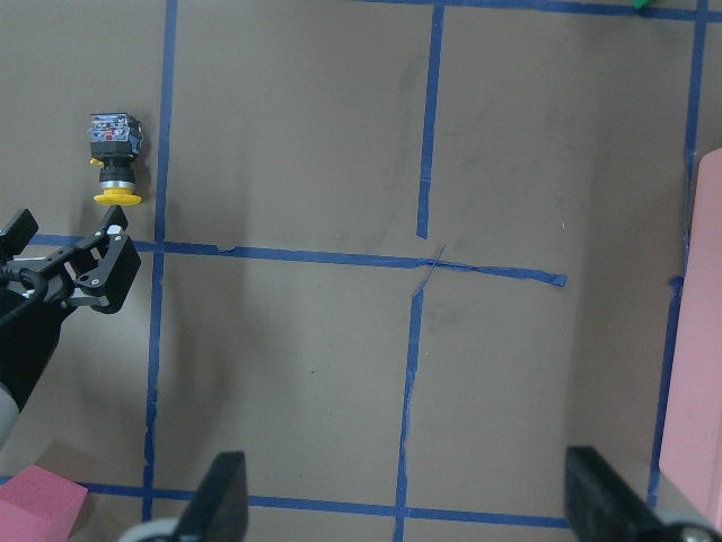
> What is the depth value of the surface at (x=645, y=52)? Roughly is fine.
47 centimetres.
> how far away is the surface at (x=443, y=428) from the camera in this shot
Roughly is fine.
49 centimetres.
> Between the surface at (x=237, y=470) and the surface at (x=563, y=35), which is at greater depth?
The surface at (x=563, y=35).
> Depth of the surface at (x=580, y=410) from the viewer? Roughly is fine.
49 centimetres.
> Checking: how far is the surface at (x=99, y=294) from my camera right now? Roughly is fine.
38 centimetres.
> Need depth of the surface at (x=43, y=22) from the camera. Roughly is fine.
48 centimetres.
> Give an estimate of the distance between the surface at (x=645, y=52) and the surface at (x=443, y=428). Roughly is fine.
39 centimetres.
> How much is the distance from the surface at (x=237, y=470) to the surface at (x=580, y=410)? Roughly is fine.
43 centimetres.
